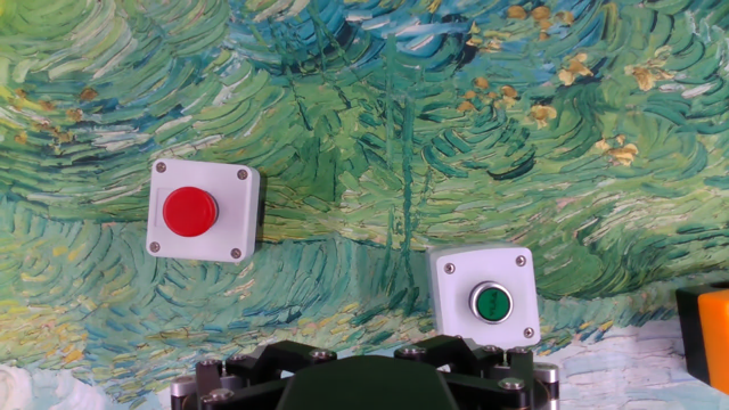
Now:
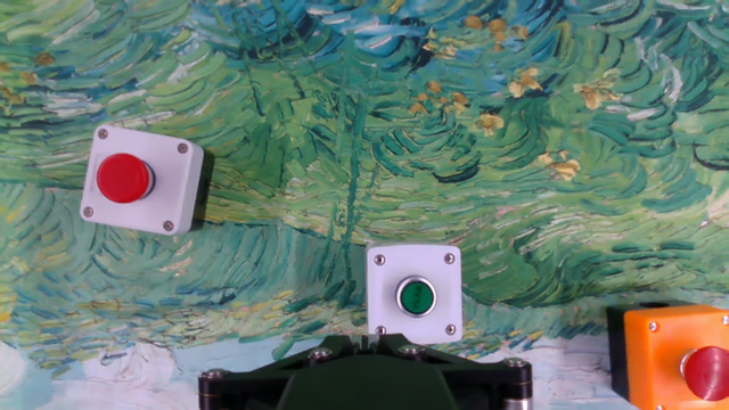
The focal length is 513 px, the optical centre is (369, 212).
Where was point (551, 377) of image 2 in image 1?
[625, 366]
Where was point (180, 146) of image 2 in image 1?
[239, 172]
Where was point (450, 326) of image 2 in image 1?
[528, 329]
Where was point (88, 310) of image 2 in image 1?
[157, 341]
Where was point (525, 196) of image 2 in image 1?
[585, 186]
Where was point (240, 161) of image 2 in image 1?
[292, 178]
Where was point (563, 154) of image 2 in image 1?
[619, 139]
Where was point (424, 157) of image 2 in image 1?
[477, 156]
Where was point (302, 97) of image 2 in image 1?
[348, 107]
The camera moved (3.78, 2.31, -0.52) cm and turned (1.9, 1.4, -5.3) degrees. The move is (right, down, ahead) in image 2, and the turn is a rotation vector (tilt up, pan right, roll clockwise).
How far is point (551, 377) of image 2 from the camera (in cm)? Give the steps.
Match in image 1: (625, 366)
Lens distortion: small
With the camera's turn undone = (625, 366) rotated by (-1.9, -1.4, 5.3) degrees = (596, 405)
Parallax in x = 596 − 551 = 45 px
Pixels from centre = 596 − 369 = 227 px
Depth = (focal length × move right − pixels from centre × move ahead) / parallax = (513 × 3.78 − 227 × (-0.52)) / 45 = (1939.14 − (-118.04)) / 45 = 2057.18 / 45 = 45.7 cm
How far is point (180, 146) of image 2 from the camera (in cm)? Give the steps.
Match in image 1: (239, 172)
Lens distortion: small
With the camera's turn undone = (239, 172) rotated by (-1.9, -1.4, 5.3) degrees = (229, 176)
Parallax in x = 229 − 180 = 49 px
Pixels from centre = 229 − 369 = -140 px
Depth = (focal length × move right − pixels from centre × move ahead) / parallax = (513 × 3.78 − (-140) × (-0.52)) / 49 = (1939.14 − 72.8) / 49 = 1866.34 / 49 = 38.1 cm
